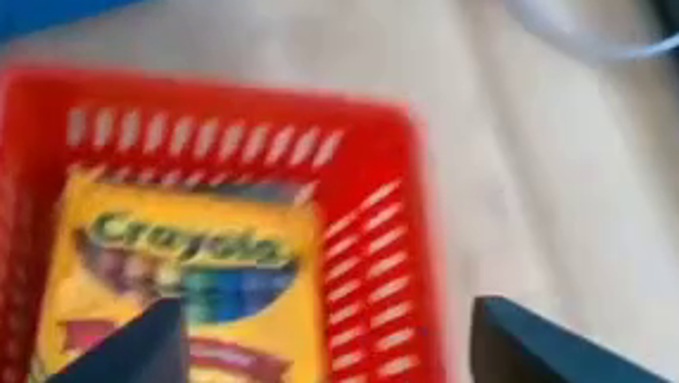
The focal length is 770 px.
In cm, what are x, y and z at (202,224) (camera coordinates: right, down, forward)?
(-3.7, 0.9, 20.7)

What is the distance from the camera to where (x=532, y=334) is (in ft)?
0.306

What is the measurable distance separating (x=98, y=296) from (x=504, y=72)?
20.5 cm

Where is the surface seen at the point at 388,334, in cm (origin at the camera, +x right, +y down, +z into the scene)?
(1.3, 3.8, 21.0)

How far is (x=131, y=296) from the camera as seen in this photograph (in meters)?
0.186

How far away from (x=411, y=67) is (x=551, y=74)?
66 millimetres

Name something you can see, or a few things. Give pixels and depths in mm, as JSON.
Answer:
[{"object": "red basket", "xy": [388, 360], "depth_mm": 207}]

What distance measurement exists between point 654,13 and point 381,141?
0.689ft

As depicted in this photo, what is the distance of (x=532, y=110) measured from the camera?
322mm

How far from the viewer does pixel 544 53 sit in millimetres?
339

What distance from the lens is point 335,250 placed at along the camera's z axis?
9.26 inches

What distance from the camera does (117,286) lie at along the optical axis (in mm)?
186

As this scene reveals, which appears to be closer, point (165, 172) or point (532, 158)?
point (165, 172)

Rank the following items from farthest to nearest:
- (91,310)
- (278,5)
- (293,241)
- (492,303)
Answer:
(278,5), (293,241), (91,310), (492,303)

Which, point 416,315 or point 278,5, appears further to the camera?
point 278,5

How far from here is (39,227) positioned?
0.199 metres

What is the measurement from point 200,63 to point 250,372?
13.1cm

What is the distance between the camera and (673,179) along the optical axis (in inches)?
13.07
